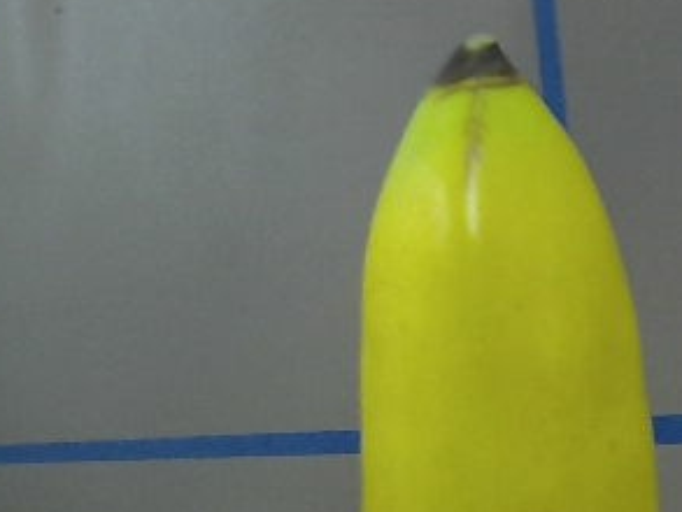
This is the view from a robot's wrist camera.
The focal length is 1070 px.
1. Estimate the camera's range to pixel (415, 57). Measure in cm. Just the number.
46.7
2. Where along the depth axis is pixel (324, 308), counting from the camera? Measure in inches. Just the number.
19.0
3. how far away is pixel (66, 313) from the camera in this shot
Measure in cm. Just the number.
58.8
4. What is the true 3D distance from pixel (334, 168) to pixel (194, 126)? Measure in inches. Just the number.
3.7
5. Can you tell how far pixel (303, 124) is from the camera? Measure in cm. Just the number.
50.2
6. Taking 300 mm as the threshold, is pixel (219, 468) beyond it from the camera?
yes
